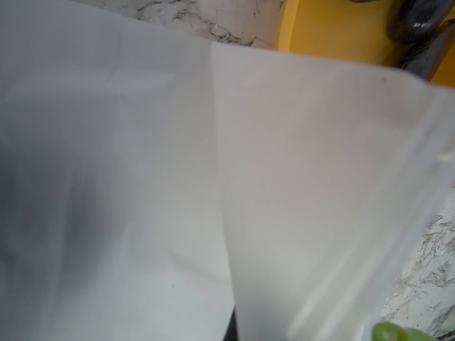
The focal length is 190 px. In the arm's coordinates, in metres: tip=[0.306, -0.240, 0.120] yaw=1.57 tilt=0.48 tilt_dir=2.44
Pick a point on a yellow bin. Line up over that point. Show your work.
Yellow bin: at (330, 29)
Spot straight below the gripper: (217, 216)
Error right in the image ≈ 0.123 m
Error up in the image ≈ 0.183 m
Image right, in the arm's axes = (cos(yaw), sin(yaw)) = (cos(1.57), sin(1.57)) = (0.001, 1.000)
Image up, in the arm's axes = (-sin(yaw), cos(yaw)) = (-1.000, 0.001)
Move = error right × image right + error up × image up = 0.123 × (0.001, 1.000) + 0.183 × (-1.000, 0.001) = (-0.183, 0.123) m
Goal = tip + move = (0.306, -0.240) + (-0.183, 0.123) = (0.123, -0.117) m
Length of the move = √((-0.183)² + 0.123²) = 0.220 m
Lined up already (within 0.02 m)? 0.220 ≥ 0.02, so no
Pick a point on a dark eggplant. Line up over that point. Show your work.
Dark eggplant: at (414, 19)
Spot straight below the gripper: (217, 216)
Error right in the image ≈ 0.200 m
Error up in the image ≈ 0.188 m
Image right, in the arm's axes = (cos(yaw), sin(yaw)) = (cos(1.57), sin(1.57)) = (0.001, 1.000)
Image up, in the arm's axes = (-sin(yaw), cos(yaw)) = (-1.000, 0.001)
Move = error right × image right + error up × image up = 0.200 × (0.001, 1.000) + 0.188 × (-1.000, 0.001) = (-0.188, 0.200) m
Goal = tip + move = (0.306, -0.240) + (-0.188, 0.200) = (0.118, -0.040) m
Length of the move = √((-0.188)² + 0.200²) = 0.274 m
Lined up already (within 0.02 m)? 0.274 ≥ 0.02, so no
